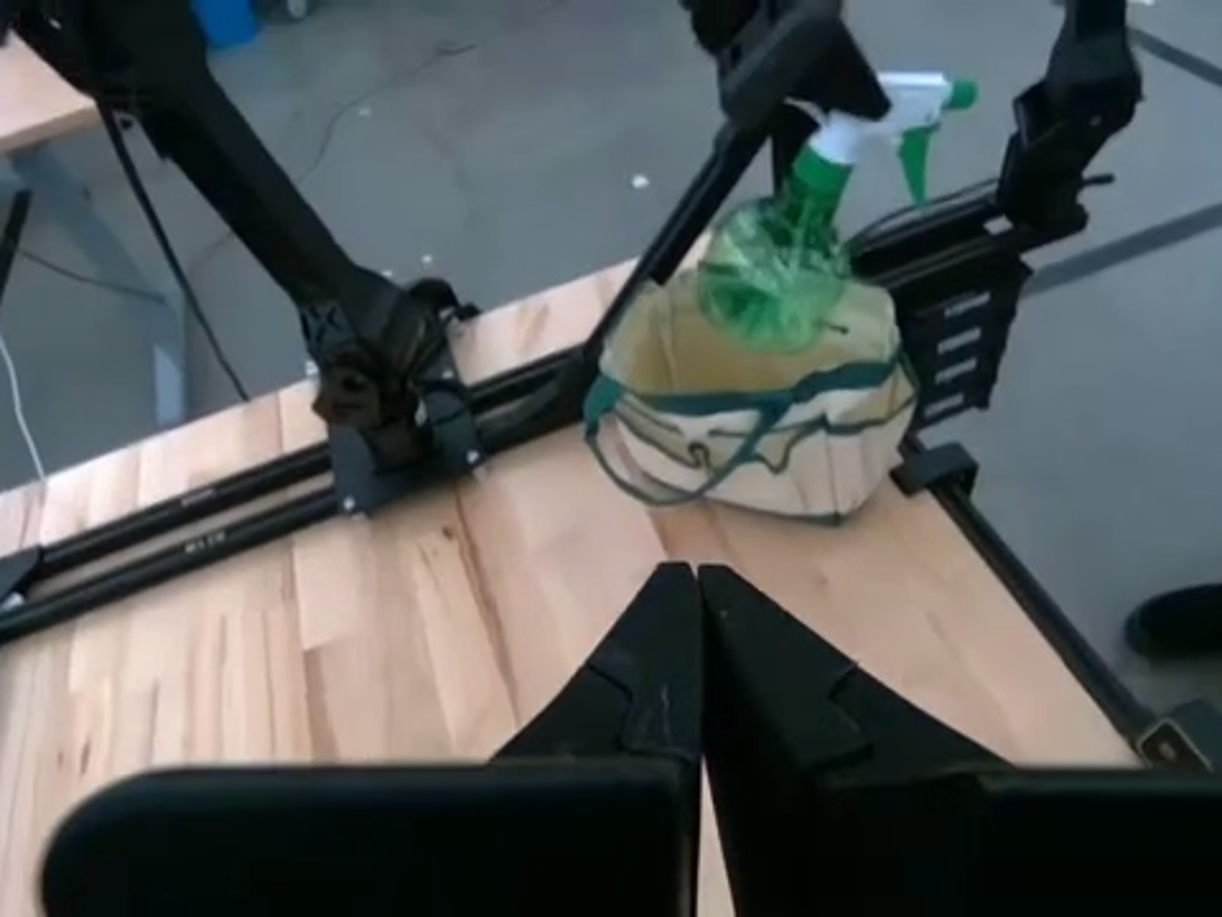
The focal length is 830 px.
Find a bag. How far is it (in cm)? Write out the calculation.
Location: (726, 421)
Opposite edges: (599, 379), (913, 408)
Size in pixels = √((913 - 599)² + (408 - 379)²) = 315 px
Actual size ≈ 20.7 cm
Depth = focal length × actual size / size in pixels = 830 × 20.7 / 315 = 54.5 cm
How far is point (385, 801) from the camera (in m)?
0.036
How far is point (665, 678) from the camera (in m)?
0.073
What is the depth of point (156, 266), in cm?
235.1
